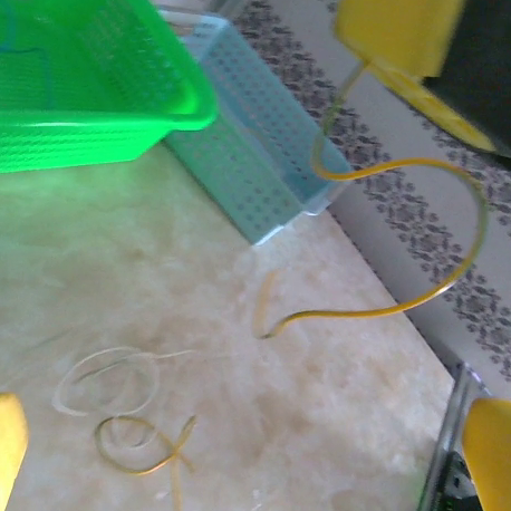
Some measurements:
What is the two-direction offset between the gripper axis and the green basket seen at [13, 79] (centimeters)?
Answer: 21.1 centimeters to the left / 4.5 centimeters up
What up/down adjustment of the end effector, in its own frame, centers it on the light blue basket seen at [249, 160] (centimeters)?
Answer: 3.6 centimeters down
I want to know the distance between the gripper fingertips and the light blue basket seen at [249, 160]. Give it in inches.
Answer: 15.3 inches
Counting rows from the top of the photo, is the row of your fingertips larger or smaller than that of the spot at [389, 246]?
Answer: larger
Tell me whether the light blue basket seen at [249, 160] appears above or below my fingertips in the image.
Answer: above
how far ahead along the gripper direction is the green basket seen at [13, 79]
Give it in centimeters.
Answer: 35.8 centimeters
